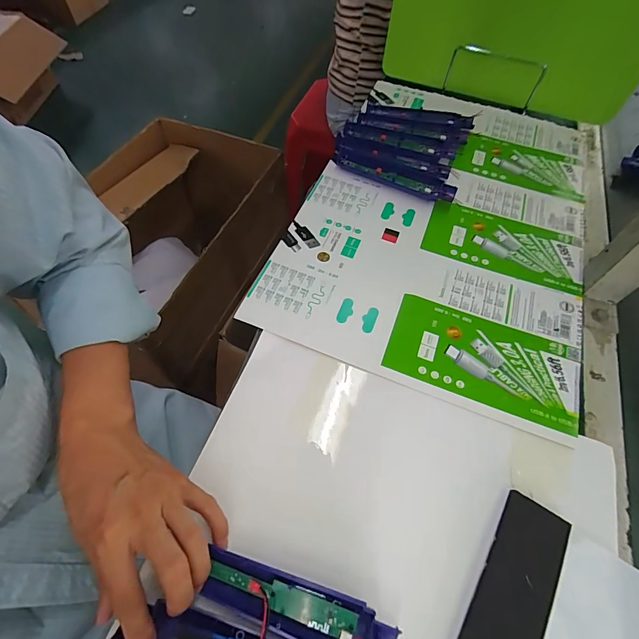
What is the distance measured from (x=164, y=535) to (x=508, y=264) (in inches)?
18.60

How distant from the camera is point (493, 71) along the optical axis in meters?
0.676

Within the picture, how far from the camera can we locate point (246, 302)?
416 millimetres

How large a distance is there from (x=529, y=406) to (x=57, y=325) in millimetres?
460

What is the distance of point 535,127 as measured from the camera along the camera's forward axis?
645 millimetres

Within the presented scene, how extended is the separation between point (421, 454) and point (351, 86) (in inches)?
35.47

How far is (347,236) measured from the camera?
0.485 m

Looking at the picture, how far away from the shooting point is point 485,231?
0.514 m

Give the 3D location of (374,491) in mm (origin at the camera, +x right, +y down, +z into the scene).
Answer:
(51, 158, 342)

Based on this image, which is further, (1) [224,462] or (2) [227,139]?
(2) [227,139]

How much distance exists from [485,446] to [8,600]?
40.7 cm

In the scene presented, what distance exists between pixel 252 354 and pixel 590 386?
1.199ft

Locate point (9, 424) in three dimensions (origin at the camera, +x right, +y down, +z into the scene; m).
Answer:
(-0.214, 0.073, 0.258)

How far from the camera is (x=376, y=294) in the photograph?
1.444 ft

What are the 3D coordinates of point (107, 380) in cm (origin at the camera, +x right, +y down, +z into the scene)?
(-18.2, 5.2, 32.0)

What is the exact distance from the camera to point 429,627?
0.289 metres

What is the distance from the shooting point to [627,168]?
0.611 m

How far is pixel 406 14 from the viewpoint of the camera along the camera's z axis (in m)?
0.673

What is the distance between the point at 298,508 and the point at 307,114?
105.6 centimetres

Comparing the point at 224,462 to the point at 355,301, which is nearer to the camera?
the point at 224,462

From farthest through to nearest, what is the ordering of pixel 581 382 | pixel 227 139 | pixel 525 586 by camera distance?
1. pixel 227 139
2. pixel 581 382
3. pixel 525 586

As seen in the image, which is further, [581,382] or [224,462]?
[581,382]

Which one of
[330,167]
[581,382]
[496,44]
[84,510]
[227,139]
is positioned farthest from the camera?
[227,139]
